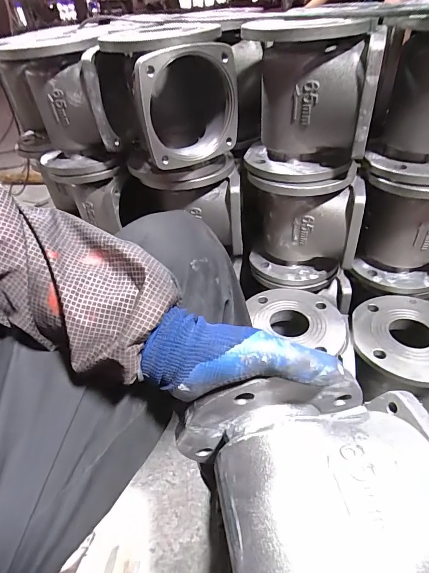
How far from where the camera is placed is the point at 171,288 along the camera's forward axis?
0.268 metres

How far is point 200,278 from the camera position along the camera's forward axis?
0.335 metres

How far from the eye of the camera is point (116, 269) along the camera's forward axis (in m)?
0.278

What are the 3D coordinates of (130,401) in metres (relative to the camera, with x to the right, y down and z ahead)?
(-0.073, 0.100, 0.312)

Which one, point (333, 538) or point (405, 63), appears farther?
point (405, 63)

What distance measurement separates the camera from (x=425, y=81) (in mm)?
485

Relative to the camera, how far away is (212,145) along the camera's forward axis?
1.850ft

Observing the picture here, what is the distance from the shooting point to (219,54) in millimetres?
479

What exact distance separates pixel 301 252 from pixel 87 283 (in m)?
0.460

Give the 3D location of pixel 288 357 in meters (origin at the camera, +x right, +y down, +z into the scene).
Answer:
(0.055, 0.053, 0.265)

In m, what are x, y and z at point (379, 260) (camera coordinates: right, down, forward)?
(0.293, -0.047, 0.638)

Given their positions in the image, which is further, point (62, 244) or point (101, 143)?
point (101, 143)

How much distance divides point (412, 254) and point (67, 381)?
56.2cm

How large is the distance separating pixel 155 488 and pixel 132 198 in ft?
1.659

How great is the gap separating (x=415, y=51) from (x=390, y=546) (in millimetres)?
561

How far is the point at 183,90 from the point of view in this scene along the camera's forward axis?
553 mm

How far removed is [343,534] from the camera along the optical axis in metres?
0.236

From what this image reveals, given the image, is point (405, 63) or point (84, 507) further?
point (405, 63)

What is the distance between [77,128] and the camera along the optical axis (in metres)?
0.606

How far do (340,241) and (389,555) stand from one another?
45.3 cm

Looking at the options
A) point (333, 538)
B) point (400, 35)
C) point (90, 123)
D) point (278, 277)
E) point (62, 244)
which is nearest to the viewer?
point (333, 538)

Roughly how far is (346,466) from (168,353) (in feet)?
0.513

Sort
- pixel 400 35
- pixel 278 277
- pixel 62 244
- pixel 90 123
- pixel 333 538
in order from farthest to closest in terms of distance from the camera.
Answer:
pixel 278 277 > pixel 90 123 > pixel 400 35 > pixel 62 244 > pixel 333 538
